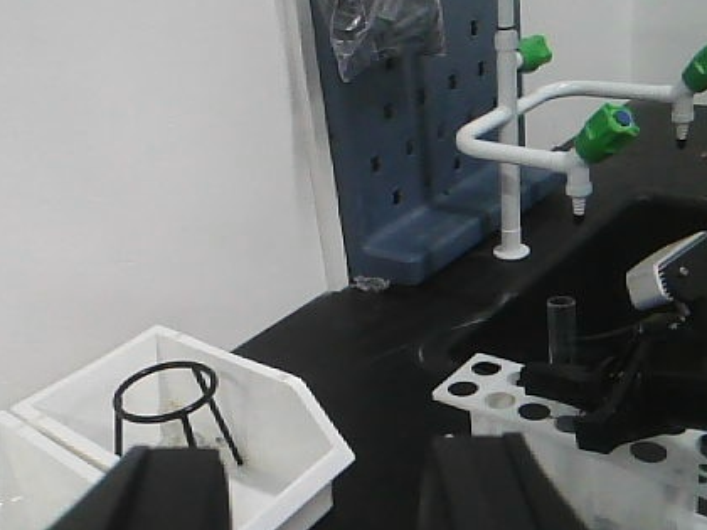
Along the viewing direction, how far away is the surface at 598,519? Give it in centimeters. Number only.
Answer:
58.8
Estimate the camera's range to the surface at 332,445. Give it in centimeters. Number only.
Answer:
65.1
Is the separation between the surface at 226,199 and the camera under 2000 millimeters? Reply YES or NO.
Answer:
YES
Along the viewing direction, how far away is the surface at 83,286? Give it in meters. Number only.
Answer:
0.777
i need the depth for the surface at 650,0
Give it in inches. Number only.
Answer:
59.4
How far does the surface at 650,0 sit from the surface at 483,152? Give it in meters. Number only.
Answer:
0.807
